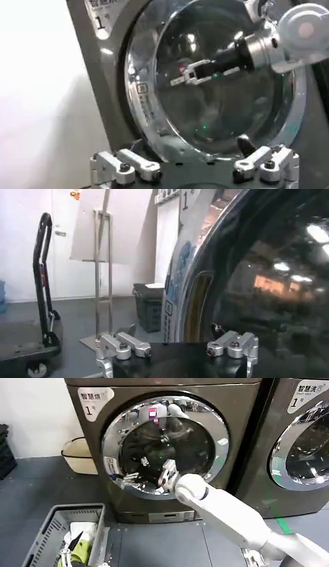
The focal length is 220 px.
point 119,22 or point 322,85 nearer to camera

Point 119,22.

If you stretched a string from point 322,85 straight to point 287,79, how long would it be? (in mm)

Roughly 202 mm.

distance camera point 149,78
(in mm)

Roughly 504 mm.

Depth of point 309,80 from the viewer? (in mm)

Roughly 665 mm.

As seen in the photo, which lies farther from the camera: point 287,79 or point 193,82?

Point 287,79.

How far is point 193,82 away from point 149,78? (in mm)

Roughly 111 mm.

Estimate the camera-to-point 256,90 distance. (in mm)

Roughly 605 mm.

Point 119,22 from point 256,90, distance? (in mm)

Roughly 412 mm.

